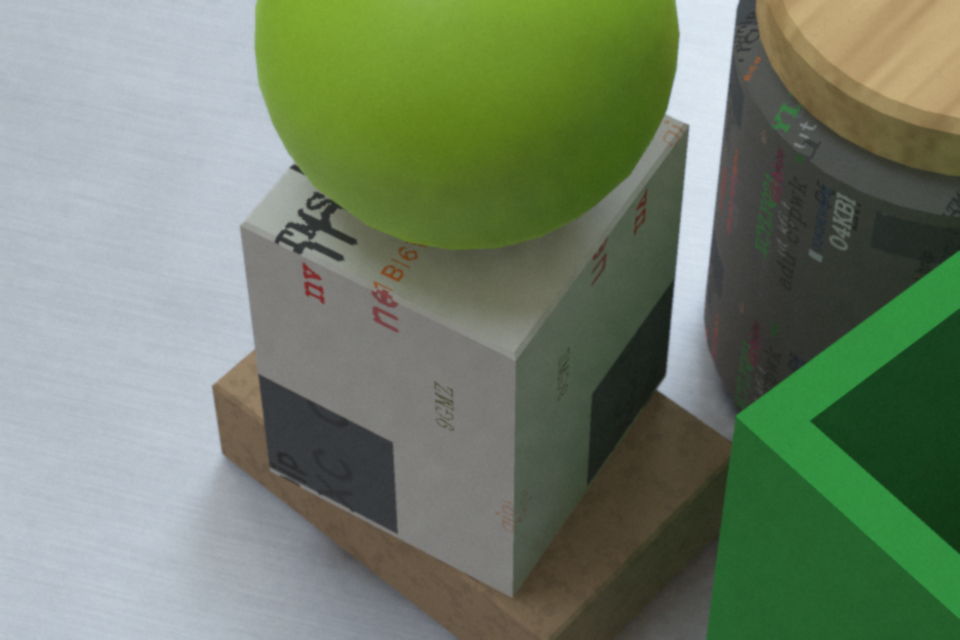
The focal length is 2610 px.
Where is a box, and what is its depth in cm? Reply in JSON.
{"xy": [462, 361], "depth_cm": 44.1}
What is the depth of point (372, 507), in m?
0.50
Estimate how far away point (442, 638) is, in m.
0.52
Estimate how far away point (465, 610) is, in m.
0.51
